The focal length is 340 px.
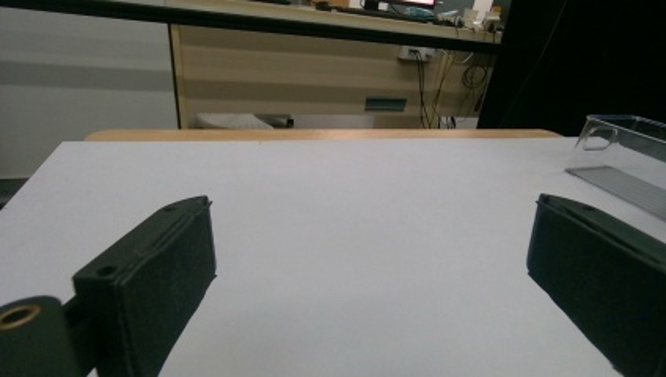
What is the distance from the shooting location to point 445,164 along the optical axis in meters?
0.417

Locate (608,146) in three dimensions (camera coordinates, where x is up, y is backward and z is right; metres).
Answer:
(0.048, -0.390, 0.317)

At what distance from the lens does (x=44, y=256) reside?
208 mm

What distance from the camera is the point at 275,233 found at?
0.256 metres

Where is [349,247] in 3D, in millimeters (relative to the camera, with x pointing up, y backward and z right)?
(-43, -251, 11)

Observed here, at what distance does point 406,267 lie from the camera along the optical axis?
23.8 cm

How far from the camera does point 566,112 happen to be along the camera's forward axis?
1.370 m

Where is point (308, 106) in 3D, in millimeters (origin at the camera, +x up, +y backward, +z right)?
(366, -1516, -112)

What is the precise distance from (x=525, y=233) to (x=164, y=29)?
1.311 m

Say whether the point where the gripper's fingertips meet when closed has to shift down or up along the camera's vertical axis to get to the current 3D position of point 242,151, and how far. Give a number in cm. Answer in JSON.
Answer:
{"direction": "up", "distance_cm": 4.8}

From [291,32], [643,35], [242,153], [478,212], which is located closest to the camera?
[478,212]

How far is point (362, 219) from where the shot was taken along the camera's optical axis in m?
0.287

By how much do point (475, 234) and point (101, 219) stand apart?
0.291 meters

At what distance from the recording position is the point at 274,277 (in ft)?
0.706

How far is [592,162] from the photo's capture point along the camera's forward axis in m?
0.408

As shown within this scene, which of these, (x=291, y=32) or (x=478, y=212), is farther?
(x=291, y=32)

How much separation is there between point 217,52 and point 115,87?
0.382m

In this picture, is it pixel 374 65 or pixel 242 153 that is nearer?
pixel 242 153

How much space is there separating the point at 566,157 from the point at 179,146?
517 millimetres

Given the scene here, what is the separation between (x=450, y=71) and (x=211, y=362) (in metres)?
1.722

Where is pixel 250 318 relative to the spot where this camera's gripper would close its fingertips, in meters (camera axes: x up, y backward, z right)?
(-0.064, -0.073, -0.055)

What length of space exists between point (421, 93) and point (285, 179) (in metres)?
1.468

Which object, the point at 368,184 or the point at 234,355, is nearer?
the point at 234,355

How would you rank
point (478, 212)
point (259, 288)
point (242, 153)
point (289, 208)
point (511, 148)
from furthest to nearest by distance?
point (511, 148) > point (242, 153) > point (478, 212) > point (289, 208) > point (259, 288)

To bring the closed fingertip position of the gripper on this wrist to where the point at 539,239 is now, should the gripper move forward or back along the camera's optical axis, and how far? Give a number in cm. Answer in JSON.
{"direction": "back", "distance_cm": 2.2}

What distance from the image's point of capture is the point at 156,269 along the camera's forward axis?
0.067 meters

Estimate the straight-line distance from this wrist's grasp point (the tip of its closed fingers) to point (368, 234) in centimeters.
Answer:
15.8
